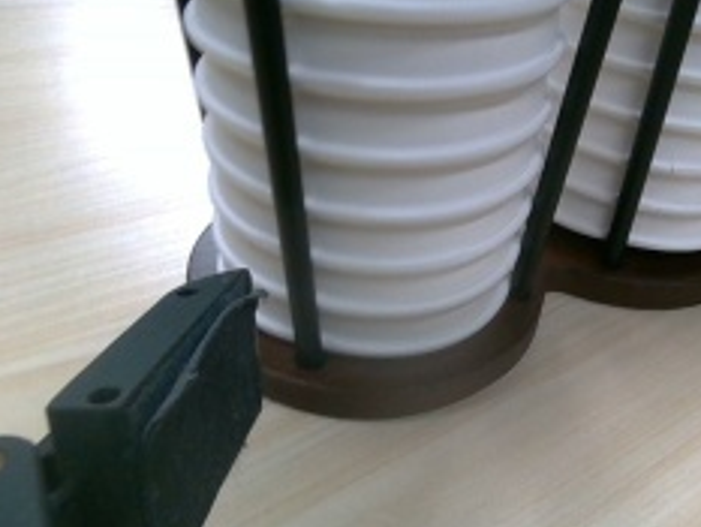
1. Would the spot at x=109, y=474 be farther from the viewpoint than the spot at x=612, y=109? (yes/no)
no
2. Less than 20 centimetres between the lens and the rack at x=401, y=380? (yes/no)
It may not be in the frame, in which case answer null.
yes
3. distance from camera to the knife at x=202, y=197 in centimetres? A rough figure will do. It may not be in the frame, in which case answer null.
null
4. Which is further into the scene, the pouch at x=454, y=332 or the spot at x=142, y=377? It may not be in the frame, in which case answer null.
null
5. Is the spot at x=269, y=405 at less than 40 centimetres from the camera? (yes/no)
yes
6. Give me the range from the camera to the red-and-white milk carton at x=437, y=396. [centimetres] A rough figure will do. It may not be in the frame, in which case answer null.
null
